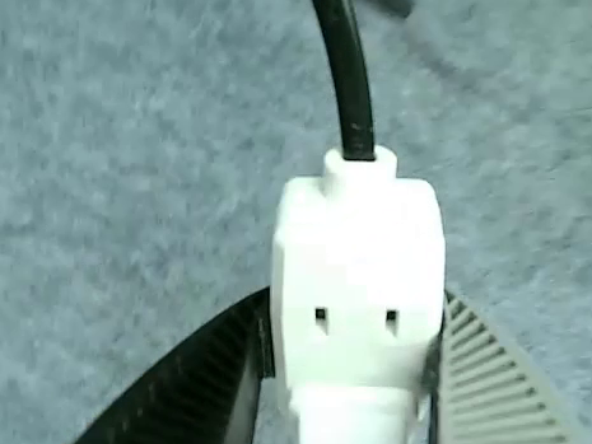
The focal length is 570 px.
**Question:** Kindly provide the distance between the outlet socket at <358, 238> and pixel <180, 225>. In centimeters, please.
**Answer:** 9.0 centimeters.

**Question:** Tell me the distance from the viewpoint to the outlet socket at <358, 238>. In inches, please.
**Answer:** 4.2 inches.

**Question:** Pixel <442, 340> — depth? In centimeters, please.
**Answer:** 10.9 centimeters.

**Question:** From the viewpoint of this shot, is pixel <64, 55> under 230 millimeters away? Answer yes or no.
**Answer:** Yes.

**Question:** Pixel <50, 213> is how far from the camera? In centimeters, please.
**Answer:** 18.2 centimeters.

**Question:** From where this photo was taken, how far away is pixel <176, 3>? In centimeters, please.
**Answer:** 15.6 centimeters.

